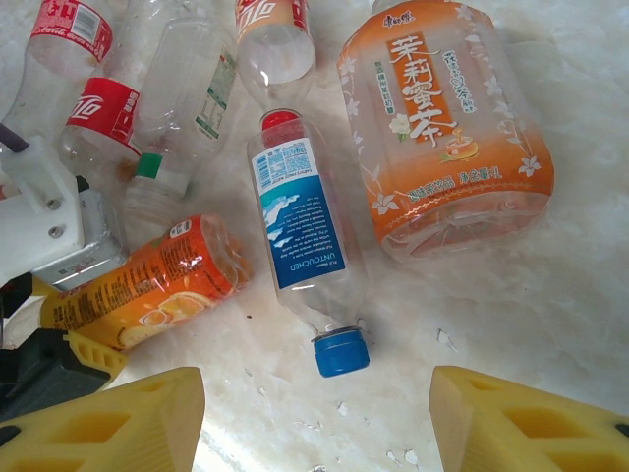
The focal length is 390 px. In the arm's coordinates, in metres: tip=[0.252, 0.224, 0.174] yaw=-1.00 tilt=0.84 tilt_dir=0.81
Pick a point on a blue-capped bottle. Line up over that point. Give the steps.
Blue-capped bottle: at (300, 226)
Going straight down, the gripper lands at: (383, 385)
Gap right in the image ≈ -0.036 m
Gap up in the image ≈ 0.088 m
Image right, in the arm's axes = (cos(yaw), sin(yaw)) = (cos(-1.00), sin(-1.00)) = (0.540, -0.841)
Image up, in the arm's axes = (-sin(yaw), cos(yaw)) = (0.841, 0.540)
Move = gap right × image right + gap up × image up = -0.036 × (0.540, -0.841) + 0.088 × (0.841, 0.540) = (0.055, 0.078) m
Goal = tip + move = (0.252, 0.224) + (0.055, 0.078) = (0.307, 0.302) m
Length of the move = √(0.055² + 0.078²) = 0.095 m
Lined up already (within 0.02 m)? 0.095 ≥ 0.02, so no
